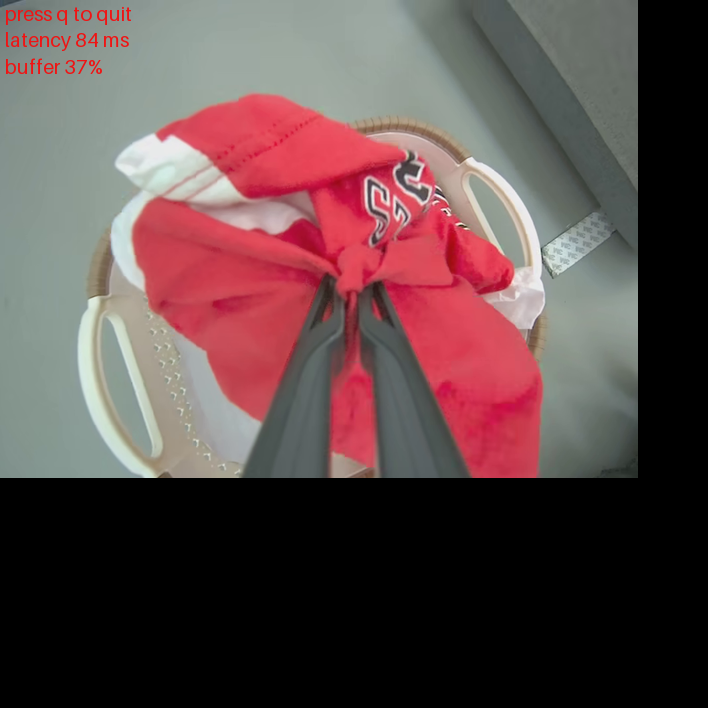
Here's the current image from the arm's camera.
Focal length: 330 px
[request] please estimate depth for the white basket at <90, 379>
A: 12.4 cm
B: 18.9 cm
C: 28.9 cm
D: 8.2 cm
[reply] B
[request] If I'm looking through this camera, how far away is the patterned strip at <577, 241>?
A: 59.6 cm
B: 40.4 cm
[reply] B
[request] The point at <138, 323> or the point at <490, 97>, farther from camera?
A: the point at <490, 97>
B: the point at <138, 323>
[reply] A
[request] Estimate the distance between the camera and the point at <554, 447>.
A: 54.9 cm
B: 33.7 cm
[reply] B
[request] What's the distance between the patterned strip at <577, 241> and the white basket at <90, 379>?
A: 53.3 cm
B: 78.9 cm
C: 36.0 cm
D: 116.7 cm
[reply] A
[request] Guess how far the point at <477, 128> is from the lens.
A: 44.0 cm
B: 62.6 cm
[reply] A
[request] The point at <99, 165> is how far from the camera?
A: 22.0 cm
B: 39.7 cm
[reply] B
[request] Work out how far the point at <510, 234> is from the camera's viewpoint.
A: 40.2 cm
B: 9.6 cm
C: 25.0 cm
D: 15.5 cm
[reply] A
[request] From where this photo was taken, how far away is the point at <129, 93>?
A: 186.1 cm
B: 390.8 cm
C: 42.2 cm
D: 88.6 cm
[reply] C
